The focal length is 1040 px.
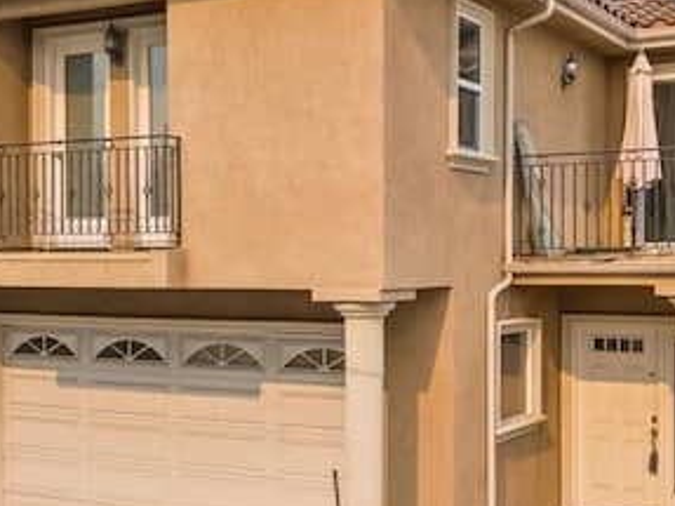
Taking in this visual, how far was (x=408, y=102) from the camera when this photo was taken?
29.4ft

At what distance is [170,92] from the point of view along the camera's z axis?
378 inches

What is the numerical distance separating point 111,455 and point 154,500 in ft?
2.47

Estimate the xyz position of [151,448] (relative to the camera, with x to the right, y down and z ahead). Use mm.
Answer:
(-2050, 2165, 11576)

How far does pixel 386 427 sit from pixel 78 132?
4.61 metres

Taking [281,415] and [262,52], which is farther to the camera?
[281,415]

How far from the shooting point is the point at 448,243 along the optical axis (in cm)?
965

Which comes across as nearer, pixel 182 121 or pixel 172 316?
pixel 182 121

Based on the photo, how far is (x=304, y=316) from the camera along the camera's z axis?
10.6m

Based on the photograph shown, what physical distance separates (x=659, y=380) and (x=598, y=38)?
13.2ft

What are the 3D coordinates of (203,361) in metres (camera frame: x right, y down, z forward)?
(-1.44, 1.17, 11.30)

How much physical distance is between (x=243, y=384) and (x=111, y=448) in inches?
76.3

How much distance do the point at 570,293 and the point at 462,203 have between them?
2.94 m

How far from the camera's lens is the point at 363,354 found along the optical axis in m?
8.75

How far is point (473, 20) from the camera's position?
10.1m

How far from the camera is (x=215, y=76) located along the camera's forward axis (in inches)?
369

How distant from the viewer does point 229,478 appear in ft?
36.4

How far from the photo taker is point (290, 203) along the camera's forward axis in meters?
8.99

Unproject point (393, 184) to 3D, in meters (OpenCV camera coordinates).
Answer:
(0.48, -0.57, 8.72)

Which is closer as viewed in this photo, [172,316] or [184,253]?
[184,253]

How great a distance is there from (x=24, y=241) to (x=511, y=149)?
523 cm
